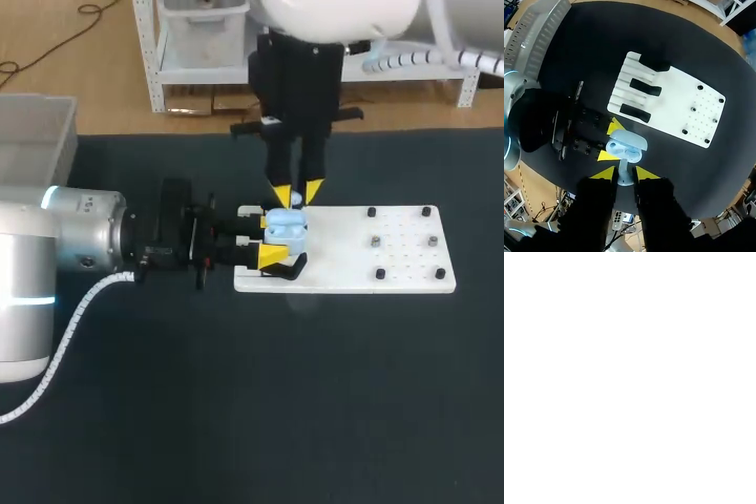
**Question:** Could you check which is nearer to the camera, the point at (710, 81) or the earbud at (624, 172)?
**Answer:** earbud at (624, 172)

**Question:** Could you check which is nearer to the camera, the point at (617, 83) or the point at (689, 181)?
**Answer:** point at (617, 83)

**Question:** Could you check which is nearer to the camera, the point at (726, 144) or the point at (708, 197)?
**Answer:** point at (726, 144)

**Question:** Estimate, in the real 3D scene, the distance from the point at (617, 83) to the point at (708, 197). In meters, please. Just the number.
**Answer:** 0.51

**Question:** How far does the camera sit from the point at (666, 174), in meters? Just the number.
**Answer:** 0.31

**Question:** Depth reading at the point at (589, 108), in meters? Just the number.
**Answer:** 0.29

